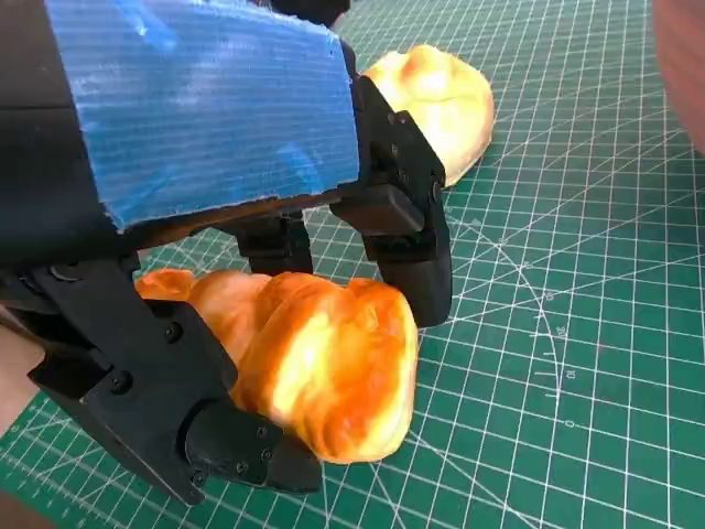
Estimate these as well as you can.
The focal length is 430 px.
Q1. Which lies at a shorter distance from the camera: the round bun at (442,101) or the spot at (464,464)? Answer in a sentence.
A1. I'd say the spot at (464,464).

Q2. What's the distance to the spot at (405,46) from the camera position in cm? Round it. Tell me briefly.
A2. Depth: 32cm.

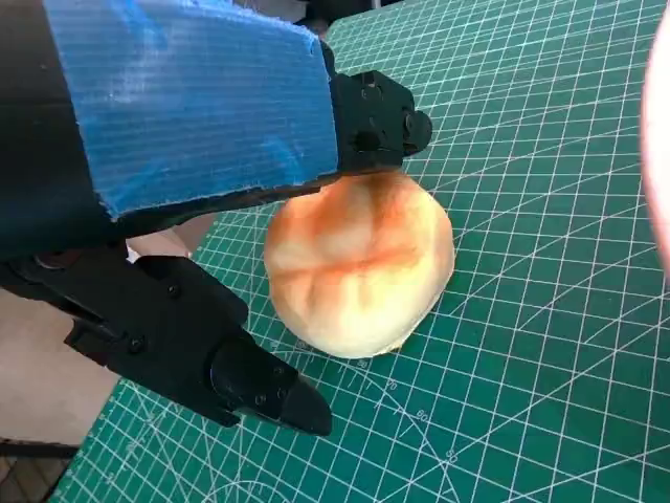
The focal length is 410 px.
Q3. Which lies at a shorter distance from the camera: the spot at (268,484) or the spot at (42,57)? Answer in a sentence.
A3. I'd say the spot at (42,57).

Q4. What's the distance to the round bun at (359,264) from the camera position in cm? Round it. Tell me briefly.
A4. Depth: 14cm.

